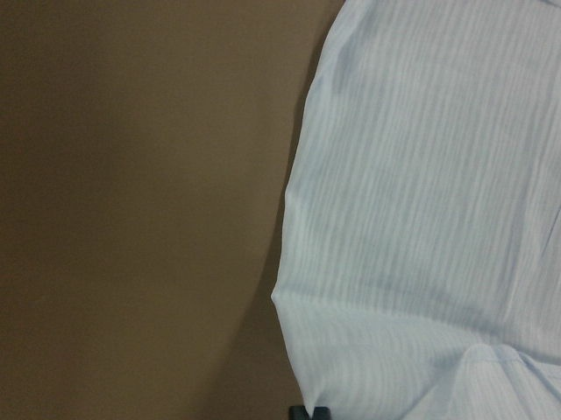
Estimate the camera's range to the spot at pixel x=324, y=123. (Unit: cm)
About 23.4 centimetres
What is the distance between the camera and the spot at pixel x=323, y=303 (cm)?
About 23.5 centimetres
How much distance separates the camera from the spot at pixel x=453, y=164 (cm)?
About 24.2 centimetres
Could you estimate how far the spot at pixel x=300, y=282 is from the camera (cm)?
About 23.5 centimetres
